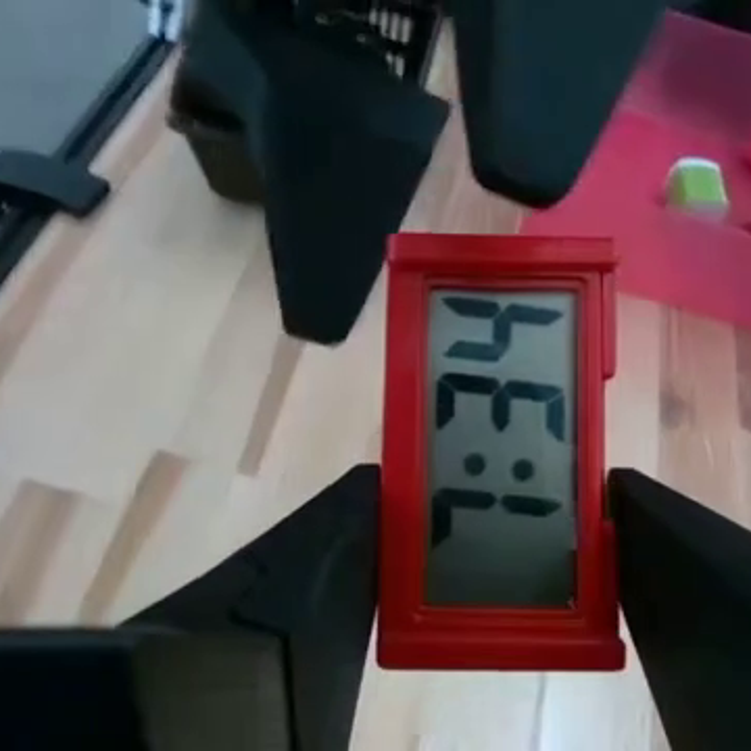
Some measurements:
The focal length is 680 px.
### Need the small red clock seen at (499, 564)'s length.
6.0 cm

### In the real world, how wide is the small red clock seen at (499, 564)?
3.1 cm

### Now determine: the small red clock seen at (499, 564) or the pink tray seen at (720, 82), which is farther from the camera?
the pink tray

